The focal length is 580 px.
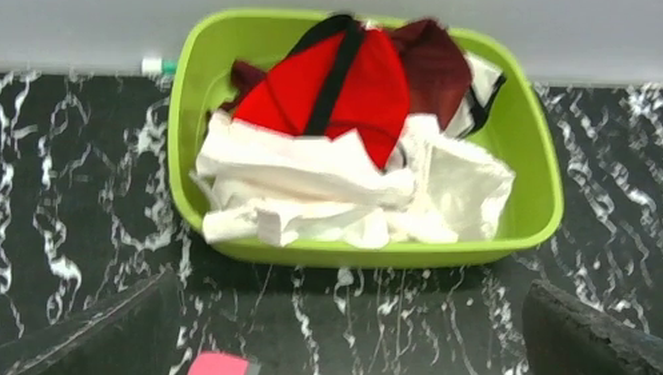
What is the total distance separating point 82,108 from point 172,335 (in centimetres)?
51.3

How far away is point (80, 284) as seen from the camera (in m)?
0.492

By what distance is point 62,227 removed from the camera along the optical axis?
1.708 feet

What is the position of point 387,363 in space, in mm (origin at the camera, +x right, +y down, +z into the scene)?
(49, 153, 492)

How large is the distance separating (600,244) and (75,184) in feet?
1.748

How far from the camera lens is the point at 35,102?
23.45 inches

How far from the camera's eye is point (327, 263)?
1.681 feet

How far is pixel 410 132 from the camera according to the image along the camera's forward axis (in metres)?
0.544

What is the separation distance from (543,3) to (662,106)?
0.762 ft

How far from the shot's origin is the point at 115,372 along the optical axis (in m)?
0.110

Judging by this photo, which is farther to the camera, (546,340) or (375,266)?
(375,266)

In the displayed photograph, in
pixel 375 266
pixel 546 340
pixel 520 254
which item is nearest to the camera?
pixel 546 340

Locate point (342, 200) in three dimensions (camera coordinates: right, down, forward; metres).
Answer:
(0.009, 0.011, 0.462)

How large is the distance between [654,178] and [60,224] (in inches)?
25.32

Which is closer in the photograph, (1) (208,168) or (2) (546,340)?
(2) (546,340)

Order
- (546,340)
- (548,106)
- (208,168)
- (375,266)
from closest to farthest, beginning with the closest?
(546,340) → (208,168) → (375,266) → (548,106)

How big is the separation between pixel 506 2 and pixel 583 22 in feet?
0.373

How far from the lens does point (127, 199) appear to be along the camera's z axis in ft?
1.796

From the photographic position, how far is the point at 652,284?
579 mm

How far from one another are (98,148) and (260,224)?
23.0 cm

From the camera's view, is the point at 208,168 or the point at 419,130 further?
the point at 419,130

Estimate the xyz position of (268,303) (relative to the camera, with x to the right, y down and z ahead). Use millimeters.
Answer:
(-55, 103, 508)

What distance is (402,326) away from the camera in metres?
0.514
